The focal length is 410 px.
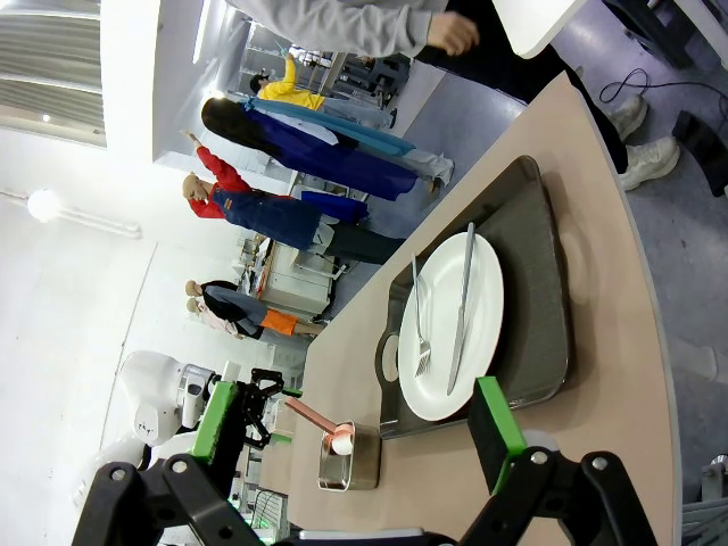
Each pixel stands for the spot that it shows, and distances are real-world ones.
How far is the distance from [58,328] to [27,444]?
5.367 feet

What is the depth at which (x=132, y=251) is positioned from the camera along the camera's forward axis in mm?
5375

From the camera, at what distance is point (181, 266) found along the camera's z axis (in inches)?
223.39

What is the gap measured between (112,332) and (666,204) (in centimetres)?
582.8

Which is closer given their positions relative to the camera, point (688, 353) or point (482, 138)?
point (688, 353)

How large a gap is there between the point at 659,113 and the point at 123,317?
5912mm

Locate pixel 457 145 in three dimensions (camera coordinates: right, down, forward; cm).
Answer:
(62.4, -91.1, 263.8)

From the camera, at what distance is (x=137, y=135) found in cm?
382.4

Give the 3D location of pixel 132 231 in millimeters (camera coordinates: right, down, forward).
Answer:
(-3407, -716, 5377)

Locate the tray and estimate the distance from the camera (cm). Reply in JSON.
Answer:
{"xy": [535, 286], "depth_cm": 42.7}

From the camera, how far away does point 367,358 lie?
0.852m

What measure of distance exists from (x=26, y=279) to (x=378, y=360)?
5996 mm

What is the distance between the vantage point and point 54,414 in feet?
13.045

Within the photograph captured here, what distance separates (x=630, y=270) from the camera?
1.025 feet

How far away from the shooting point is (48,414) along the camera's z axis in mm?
3934

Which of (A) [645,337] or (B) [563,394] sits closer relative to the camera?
(A) [645,337]

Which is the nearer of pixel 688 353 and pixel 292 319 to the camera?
pixel 688 353

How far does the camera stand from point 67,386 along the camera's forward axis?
422.2 centimetres
